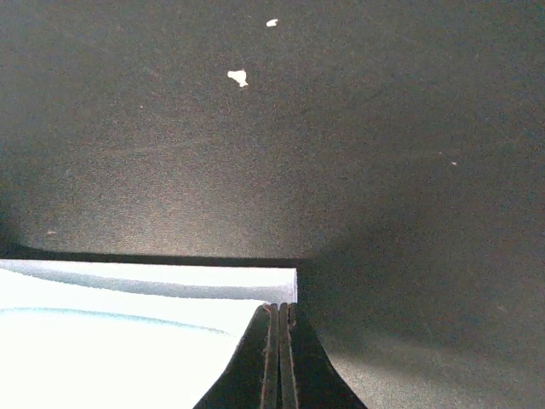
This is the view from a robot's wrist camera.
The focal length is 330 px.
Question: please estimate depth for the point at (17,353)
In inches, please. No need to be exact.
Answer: 5in

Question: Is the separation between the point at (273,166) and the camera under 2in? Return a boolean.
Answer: false

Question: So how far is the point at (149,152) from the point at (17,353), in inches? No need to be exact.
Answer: 4in

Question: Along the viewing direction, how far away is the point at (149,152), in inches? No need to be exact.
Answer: 4in

